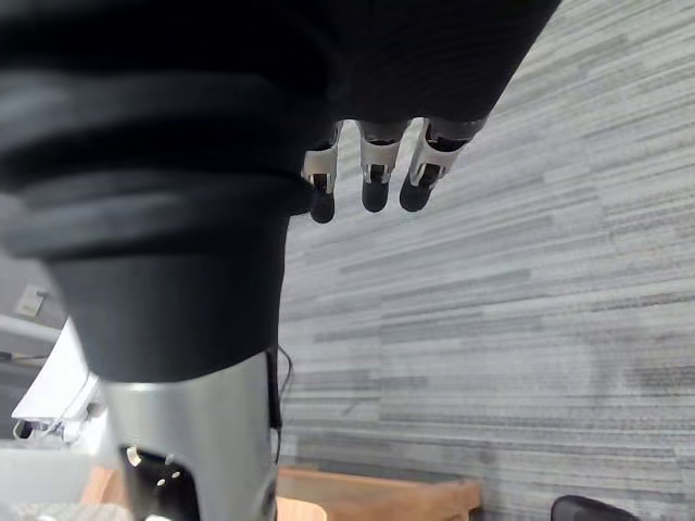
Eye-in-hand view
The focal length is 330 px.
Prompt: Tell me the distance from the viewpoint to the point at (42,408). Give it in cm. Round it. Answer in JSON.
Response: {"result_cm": 70}

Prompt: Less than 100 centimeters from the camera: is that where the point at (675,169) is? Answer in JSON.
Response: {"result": true}

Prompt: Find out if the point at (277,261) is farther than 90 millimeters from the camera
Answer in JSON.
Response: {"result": false}

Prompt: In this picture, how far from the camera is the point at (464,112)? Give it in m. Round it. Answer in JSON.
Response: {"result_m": 0.09}

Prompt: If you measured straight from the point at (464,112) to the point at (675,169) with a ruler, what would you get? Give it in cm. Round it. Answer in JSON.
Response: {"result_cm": 84}

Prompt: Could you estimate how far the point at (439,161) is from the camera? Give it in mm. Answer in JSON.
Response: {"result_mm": 134}

